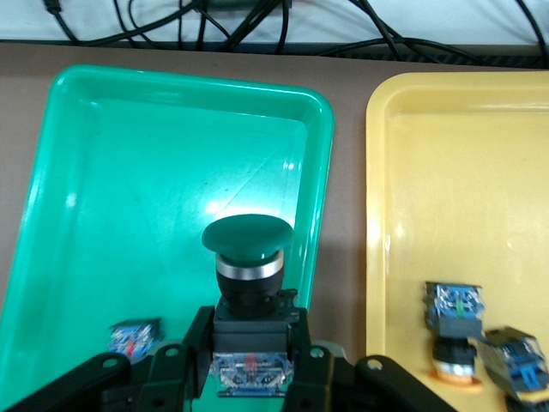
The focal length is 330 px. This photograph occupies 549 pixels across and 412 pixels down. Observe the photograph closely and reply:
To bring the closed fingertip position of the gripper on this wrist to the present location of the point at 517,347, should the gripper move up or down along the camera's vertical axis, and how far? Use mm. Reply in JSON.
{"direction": "down", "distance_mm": 46}

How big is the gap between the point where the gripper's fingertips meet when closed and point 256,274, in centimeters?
4.8

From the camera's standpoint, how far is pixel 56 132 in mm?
287

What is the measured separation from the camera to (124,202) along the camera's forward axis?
30.3 centimetres

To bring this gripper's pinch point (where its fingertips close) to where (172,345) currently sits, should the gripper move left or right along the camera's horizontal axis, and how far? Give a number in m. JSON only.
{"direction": "left", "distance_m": 0.027}

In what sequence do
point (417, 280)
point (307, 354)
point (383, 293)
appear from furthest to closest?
point (417, 280) > point (383, 293) > point (307, 354)

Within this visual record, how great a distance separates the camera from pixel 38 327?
0.960 feet

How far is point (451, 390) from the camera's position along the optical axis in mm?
276

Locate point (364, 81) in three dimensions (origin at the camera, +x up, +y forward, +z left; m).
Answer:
(0.116, 0.302, -0.081)

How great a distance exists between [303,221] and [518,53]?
0.842 ft

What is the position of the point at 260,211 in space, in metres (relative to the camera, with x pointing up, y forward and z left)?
(-0.004, 0.296, 0.015)

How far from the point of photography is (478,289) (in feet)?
0.857

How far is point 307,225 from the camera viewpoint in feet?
0.899

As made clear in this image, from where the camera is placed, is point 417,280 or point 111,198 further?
point 111,198

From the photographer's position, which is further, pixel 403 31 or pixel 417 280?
pixel 403 31

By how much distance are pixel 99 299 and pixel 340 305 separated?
0.215m

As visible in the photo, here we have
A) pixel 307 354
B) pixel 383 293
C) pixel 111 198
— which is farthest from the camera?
pixel 111 198

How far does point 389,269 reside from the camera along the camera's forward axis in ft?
0.933

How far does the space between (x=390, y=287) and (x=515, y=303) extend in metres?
0.106

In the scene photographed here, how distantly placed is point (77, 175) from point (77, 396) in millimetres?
262

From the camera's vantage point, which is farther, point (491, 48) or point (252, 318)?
point (491, 48)

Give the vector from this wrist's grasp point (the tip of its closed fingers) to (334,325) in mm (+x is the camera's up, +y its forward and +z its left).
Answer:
(-42, 120, -61)

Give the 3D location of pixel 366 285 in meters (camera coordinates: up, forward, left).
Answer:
(-0.061, 0.261, -0.071)

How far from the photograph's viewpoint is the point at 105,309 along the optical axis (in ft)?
0.968

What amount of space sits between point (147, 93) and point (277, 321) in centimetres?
25.3

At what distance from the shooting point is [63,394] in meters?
0.095

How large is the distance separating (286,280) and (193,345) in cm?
17.0
